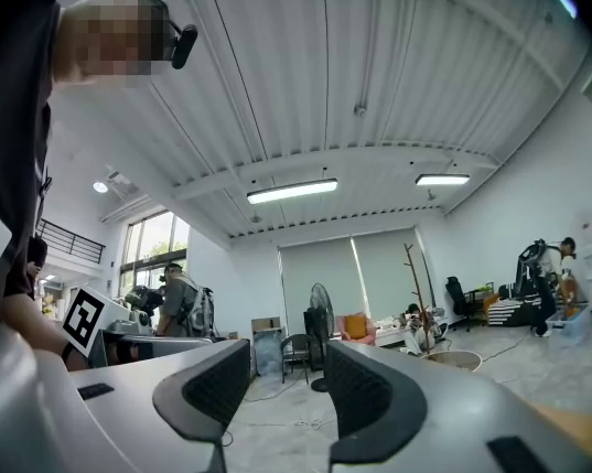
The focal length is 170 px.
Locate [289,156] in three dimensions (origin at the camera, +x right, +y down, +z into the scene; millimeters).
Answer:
(-74, -979, 1951)

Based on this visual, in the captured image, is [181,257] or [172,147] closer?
[172,147]

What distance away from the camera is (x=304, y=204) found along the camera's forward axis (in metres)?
2.991

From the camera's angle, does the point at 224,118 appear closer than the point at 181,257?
Yes

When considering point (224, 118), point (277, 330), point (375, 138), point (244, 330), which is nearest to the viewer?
point (224, 118)

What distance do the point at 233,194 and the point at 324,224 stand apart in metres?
2.072

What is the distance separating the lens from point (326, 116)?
1.550 metres

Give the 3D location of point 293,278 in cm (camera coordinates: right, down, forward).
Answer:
(-4.4, 89.2, 345.2)

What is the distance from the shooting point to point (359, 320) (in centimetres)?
271.3

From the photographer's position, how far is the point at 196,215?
8.111ft

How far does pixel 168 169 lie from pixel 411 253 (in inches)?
186.80

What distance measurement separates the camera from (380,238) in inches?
144.09

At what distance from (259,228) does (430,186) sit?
3617 mm

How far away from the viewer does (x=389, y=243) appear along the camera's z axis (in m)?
3.598

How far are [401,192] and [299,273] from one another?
264.6 cm

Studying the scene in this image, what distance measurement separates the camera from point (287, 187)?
2.009 m

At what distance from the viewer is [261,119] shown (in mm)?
1491

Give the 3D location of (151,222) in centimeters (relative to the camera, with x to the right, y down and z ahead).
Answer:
(-491.6, -64.4, 461.3)

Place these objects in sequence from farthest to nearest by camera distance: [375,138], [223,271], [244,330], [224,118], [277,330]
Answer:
[223,271], [244,330], [277,330], [375,138], [224,118]

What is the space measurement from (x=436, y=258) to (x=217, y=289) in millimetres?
4974

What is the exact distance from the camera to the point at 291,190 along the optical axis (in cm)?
203.7

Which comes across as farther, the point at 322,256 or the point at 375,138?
the point at 322,256

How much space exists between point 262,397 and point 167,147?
312.2cm
